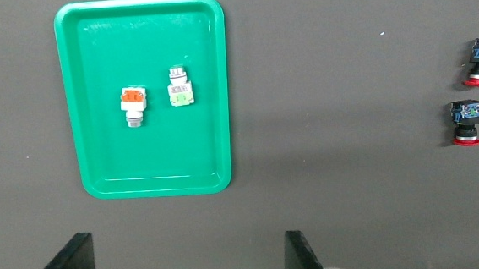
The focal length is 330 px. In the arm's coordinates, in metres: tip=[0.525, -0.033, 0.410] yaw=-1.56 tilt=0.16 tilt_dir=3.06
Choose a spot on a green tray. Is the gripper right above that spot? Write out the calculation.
Green tray: pixel (117, 45)
Where the gripper would land: (208, 107)
Error right in the picture ≈ -0.147 m
Error up in the picture ≈ 0.107 m
Picture right, in the arm's axes = (cos(yaw), sin(yaw)) = (cos(-1.56), sin(-1.56)) = (0.011, -1.000)
Picture up, in the arm's axes = (-sin(yaw), cos(yaw)) = (1.000, 0.011)
Move = error right × picture right + error up × picture up = -0.147 × (0.011, -1.000) + 0.107 × (1.000, 0.011) = (0.105, 0.148) m
Goal = tip + move = (0.525, -0.033) + (0.105, 0.148) = (0.630, 0.115) m
Length of the move = √(0.105² + 0.148²) = 0.181 m
Lined up (within 0.02 m)? 0.181 ≥ 0.02, so no
